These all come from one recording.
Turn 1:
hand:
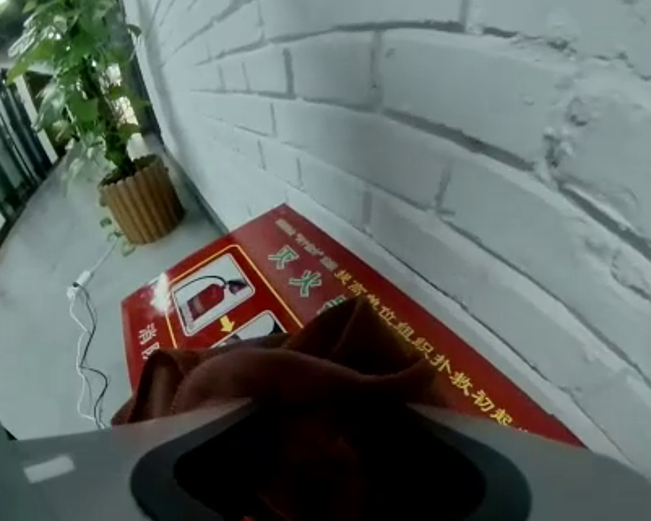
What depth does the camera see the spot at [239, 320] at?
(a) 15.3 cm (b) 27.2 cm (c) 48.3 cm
a
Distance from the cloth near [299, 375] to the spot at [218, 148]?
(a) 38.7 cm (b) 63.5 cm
b
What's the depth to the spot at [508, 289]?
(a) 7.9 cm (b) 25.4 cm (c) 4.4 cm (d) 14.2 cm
d
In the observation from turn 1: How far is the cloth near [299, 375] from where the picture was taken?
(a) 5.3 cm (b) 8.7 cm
b
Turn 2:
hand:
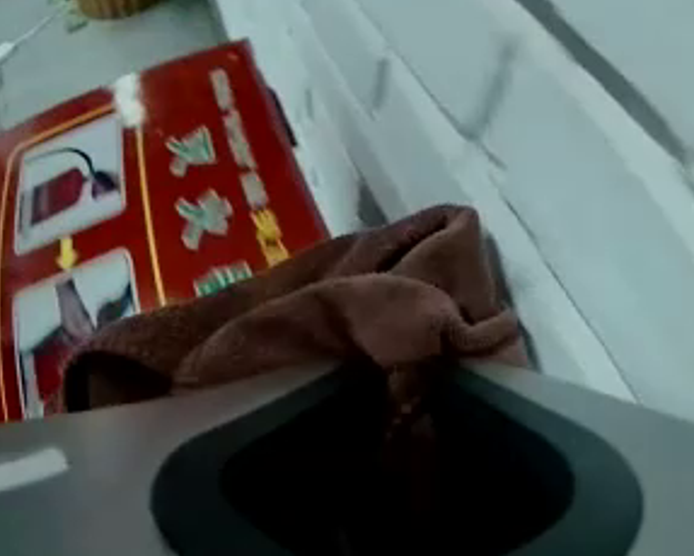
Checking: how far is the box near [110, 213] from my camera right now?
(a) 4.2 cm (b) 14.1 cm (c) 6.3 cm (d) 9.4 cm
b
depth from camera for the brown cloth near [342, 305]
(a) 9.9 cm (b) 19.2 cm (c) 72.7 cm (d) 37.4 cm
a
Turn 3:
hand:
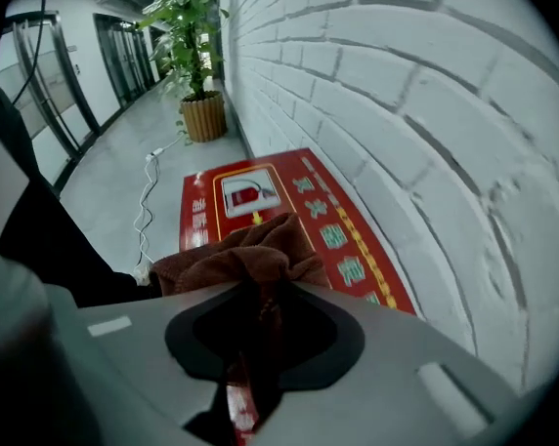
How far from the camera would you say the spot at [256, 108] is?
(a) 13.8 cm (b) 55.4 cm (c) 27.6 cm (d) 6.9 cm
b
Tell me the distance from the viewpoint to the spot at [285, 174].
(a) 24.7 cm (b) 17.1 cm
b
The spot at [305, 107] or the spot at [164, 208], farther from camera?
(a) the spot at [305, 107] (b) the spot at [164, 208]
b
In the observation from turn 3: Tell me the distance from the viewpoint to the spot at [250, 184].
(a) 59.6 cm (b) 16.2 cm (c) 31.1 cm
b
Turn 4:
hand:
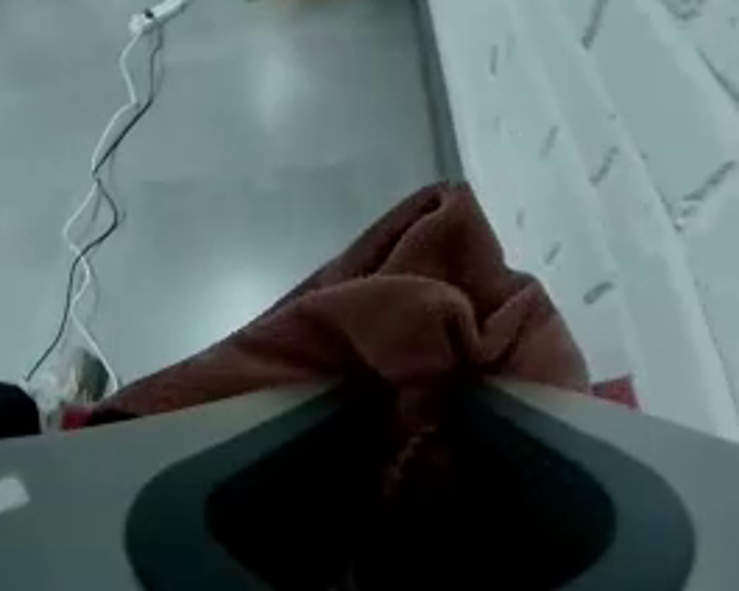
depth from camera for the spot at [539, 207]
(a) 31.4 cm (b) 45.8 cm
a
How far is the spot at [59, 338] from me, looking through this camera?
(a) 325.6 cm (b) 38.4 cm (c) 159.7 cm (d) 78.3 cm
d
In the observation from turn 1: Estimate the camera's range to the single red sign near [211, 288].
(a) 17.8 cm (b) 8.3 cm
a
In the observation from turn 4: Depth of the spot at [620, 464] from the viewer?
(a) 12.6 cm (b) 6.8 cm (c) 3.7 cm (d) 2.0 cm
b
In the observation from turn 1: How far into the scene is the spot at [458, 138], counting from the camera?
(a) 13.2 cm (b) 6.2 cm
a
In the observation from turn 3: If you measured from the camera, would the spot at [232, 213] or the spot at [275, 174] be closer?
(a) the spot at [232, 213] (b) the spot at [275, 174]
a
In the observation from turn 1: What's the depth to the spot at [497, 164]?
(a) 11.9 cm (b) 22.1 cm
a
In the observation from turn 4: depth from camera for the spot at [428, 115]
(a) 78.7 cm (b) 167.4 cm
a
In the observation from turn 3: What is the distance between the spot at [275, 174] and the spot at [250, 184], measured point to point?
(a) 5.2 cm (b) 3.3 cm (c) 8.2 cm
b
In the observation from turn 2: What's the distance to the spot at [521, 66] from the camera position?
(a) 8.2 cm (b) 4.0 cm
a
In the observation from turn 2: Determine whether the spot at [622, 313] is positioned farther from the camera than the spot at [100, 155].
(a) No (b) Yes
a
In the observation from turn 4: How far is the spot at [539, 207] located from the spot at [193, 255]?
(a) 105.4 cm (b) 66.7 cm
b
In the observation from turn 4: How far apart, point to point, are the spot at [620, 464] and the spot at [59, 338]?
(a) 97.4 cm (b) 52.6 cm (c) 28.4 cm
a
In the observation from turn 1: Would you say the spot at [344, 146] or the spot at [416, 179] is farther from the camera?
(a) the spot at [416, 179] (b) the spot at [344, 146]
b
